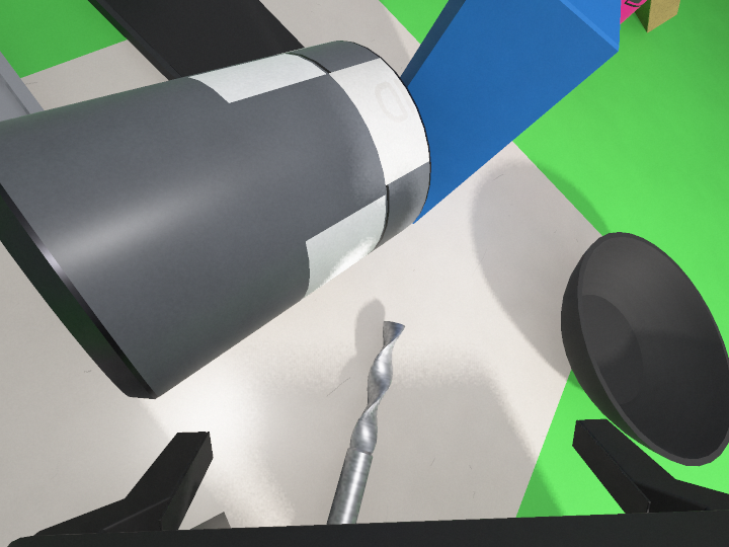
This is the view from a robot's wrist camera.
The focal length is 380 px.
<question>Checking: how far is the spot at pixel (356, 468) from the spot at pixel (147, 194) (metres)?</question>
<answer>0.11 meters</answer>
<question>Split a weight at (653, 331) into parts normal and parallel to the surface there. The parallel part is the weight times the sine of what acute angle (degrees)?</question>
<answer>43°</answer>
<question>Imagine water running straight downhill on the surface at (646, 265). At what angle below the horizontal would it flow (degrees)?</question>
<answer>59°</answer>
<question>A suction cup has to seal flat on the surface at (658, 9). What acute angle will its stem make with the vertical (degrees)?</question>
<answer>90°</answer>
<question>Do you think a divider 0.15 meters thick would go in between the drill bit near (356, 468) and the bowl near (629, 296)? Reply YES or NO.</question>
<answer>NO</answer>
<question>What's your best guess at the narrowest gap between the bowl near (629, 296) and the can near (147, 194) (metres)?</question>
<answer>0.09 meters</answer>
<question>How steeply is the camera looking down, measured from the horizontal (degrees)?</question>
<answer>59°</answer>
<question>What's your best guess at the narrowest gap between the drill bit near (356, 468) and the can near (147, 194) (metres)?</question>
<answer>0.03 meters</answer>
